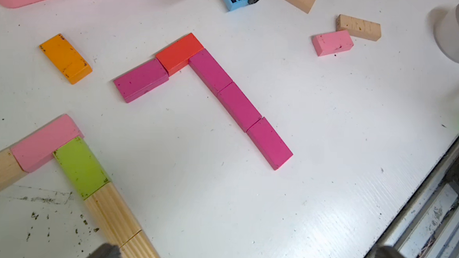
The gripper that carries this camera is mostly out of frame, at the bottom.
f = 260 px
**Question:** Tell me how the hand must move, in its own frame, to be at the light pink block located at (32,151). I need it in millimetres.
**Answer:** The fingertips will meet the light pink block located at (32,151) after a gripper-frame move of 226 mm left, 71 mm down and 163 mm forward.

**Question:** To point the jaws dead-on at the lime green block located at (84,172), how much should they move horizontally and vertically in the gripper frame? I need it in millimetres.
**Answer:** To center the lime green block located at (84,172) on the tool axis, the gripper moves 173 mm left and 90 mm down.

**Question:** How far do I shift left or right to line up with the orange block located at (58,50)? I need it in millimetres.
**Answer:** Roughly 228 mm left for the orange block located at (58,50).

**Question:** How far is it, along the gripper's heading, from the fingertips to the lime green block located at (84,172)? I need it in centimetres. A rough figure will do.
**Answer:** 15 cm or so.

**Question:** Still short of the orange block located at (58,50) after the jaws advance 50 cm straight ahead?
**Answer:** no

